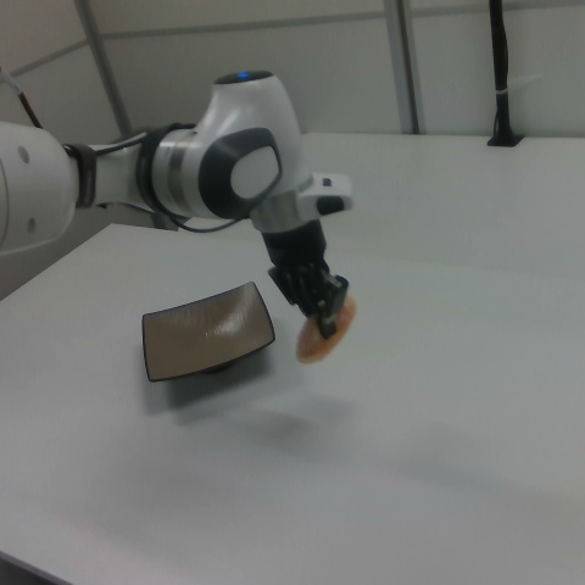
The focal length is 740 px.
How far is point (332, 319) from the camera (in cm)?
97.7
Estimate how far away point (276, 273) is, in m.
0.987
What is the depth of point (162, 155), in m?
0.780
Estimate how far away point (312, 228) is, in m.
0.896
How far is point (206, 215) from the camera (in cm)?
78.3
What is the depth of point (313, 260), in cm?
90.9
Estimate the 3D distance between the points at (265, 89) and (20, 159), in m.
0.300
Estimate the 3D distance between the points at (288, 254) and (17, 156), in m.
0.375
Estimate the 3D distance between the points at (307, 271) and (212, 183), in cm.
21.2
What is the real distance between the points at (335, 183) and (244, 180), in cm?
14.6
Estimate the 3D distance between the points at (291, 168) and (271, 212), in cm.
5.6
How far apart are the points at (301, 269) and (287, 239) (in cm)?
6.1
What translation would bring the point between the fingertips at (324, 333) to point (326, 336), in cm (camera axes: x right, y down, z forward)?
0.2, 0.4, -1.9
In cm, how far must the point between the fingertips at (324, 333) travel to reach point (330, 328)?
2.9
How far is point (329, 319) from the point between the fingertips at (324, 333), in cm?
3.4
